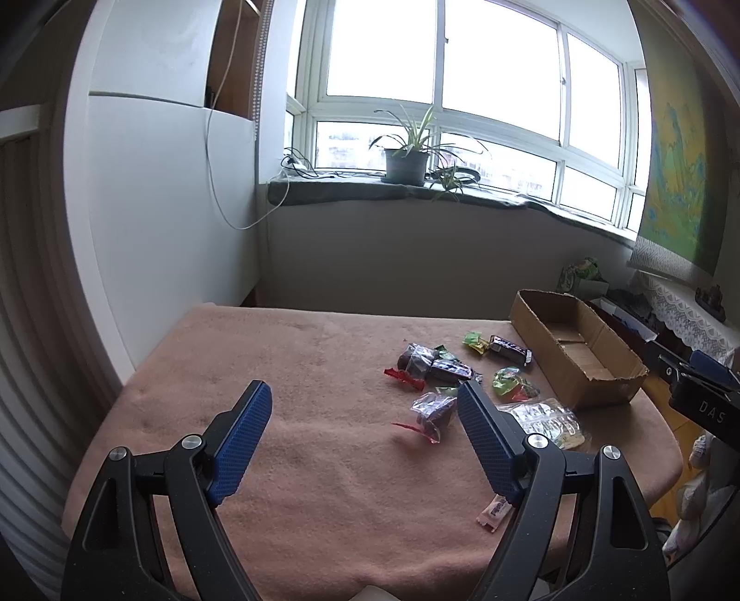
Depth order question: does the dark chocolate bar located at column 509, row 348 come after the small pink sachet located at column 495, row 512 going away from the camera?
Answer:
yes
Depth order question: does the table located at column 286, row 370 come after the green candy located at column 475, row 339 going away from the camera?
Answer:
no
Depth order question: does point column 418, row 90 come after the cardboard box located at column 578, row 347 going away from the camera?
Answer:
yes
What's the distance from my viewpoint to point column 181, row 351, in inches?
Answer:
Its depth is about 14.3 inches.
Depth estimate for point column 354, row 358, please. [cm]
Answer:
It's roughly 39.0 centimeters from the lens.
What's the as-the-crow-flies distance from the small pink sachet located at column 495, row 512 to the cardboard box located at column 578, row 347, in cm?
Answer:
It comes to 38.6 centimeters.
